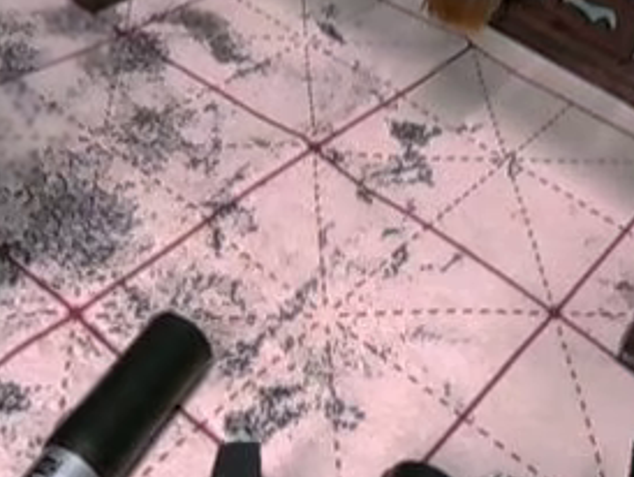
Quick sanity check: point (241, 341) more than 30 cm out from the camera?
no
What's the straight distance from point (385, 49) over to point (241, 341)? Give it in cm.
approx. 15.2 cm
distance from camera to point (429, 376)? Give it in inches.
approx. 10.0 in
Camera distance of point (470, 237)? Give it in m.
approx. 0.290 m
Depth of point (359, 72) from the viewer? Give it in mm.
approx. 344 mm
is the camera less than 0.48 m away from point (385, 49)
yes
